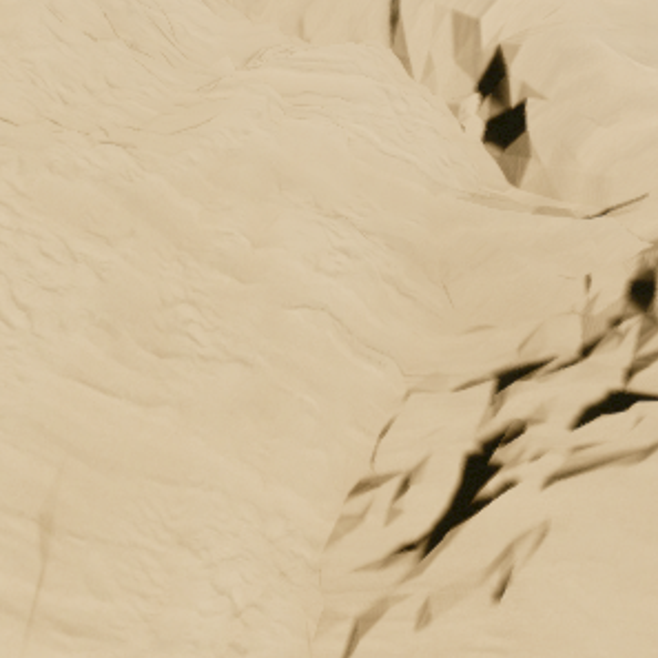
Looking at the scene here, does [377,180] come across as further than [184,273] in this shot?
Yes

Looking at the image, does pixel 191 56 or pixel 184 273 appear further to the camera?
pixel 191 56

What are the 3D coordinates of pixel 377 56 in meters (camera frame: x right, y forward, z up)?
(1.36, 18.91, 7.63)

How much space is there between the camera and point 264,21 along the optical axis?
23.6m

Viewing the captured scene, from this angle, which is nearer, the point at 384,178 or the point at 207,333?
the point at 207,333

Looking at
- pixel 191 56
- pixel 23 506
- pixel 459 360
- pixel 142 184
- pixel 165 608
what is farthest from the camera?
pixel 191 56

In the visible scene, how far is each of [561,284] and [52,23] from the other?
12.8 m

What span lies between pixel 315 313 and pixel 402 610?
5638 mm

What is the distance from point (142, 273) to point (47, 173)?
8.32ft

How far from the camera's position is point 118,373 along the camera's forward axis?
41.9 feet

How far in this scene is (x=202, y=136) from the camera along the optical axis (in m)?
14.8

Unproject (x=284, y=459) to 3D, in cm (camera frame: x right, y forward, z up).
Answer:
(-87, 1437, -247)

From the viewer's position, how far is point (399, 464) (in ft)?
49.8

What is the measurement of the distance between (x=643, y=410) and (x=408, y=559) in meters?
5.08

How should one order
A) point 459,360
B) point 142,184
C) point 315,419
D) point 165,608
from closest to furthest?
point 165,608
point 142,184
point 315,419
point 459,360

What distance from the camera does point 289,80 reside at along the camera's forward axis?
1777 cm

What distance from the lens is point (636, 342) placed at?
14516mm

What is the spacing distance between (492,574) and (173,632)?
5354 mm

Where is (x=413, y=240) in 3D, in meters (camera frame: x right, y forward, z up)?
(1.99, 16.61, 2.17)

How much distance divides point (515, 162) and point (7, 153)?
39.9 feet

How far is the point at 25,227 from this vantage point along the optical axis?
12.5 meters

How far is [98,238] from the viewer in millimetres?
13187

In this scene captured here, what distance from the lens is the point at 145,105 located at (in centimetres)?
1563
